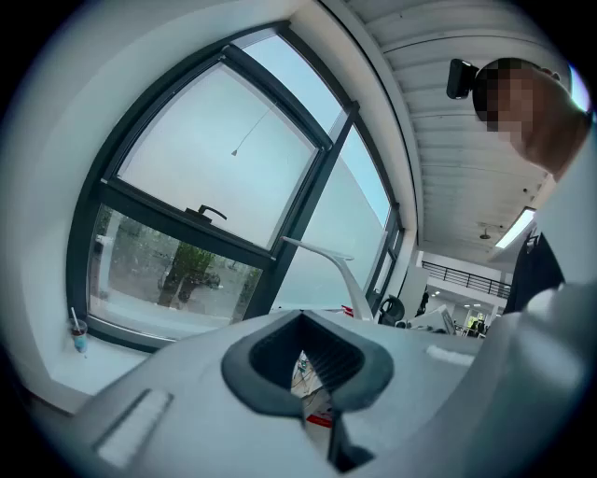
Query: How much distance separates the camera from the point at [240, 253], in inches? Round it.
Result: About 25 inches from the camera.
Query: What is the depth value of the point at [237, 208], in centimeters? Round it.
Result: It's 64 centimeters away.
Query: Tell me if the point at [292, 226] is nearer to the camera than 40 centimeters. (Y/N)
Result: N.
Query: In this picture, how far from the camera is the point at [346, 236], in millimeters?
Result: Somewhere near 1280 millimeters.
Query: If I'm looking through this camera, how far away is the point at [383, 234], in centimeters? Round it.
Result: Maybe 203 centimeters.
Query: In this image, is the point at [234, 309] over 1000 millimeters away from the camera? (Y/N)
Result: N.
